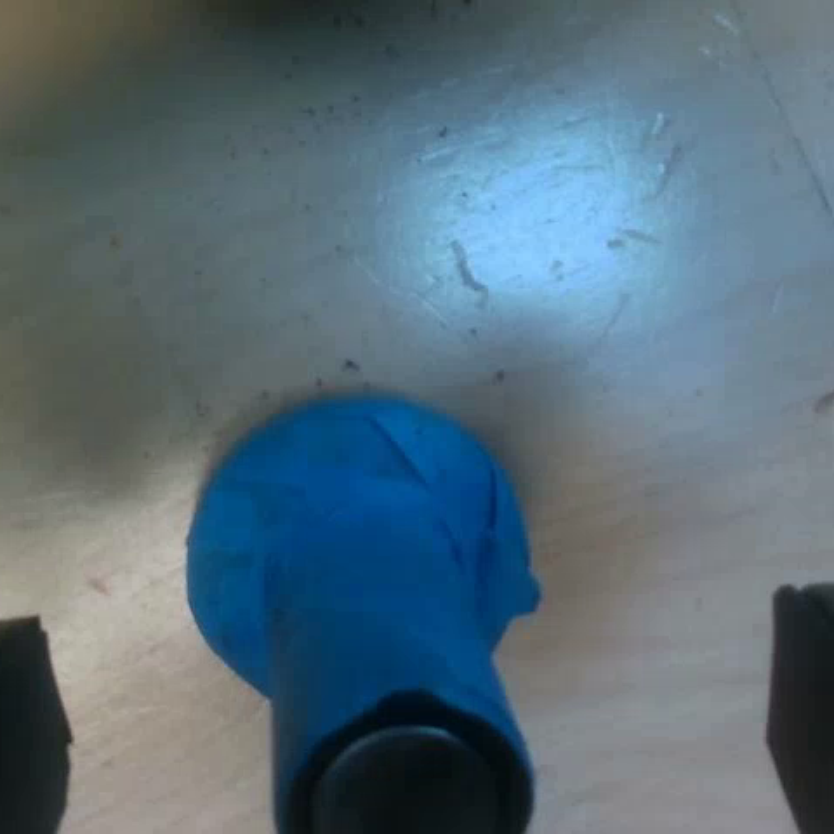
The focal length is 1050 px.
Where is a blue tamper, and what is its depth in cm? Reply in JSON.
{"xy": [357, 569], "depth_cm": 12.3}
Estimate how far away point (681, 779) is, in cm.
18.1
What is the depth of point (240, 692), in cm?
16.9
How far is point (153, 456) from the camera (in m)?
0.16
